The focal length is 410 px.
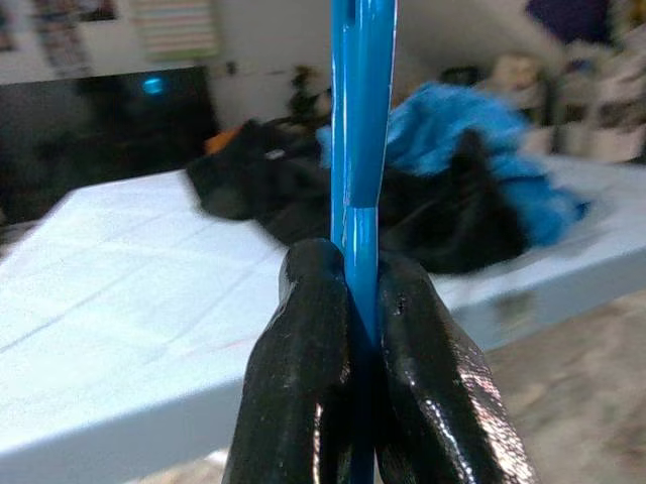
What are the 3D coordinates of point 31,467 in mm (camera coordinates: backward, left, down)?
(-180, 130, 100)

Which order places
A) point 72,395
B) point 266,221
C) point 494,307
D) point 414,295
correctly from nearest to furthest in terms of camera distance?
1. point 414,295
2. point 72,395
3. point 494,307
4. point 266,221

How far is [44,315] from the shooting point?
259 millimetres

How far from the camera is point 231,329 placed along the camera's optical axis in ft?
0.74

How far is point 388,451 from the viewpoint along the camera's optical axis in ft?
0.21

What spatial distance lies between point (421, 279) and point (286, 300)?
0.083ft

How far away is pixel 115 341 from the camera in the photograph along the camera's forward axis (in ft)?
0.73

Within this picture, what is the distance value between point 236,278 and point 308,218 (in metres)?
0.08

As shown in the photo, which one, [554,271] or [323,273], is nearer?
[323,273]

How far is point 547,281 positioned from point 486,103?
19.0 centimetres

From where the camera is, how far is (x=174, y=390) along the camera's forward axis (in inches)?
7.80

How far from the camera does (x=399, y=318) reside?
67 millimetres

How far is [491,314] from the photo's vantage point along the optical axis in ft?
0.86

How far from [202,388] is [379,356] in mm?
158

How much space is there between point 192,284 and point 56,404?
115 mm

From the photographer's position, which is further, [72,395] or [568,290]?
[568,290]

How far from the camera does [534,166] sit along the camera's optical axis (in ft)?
1.12

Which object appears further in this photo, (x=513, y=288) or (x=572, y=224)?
(x=572, y=224)

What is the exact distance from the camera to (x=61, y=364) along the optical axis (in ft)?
0.67

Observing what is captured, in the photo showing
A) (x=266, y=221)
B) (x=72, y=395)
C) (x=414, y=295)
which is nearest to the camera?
(x=414, y=295)

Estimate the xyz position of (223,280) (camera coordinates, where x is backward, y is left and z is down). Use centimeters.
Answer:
(-28.5, 7.2, 2.9)

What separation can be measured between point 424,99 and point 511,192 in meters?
0.13

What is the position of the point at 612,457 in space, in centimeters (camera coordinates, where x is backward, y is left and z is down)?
(-95.7, -66.3, 50.9)
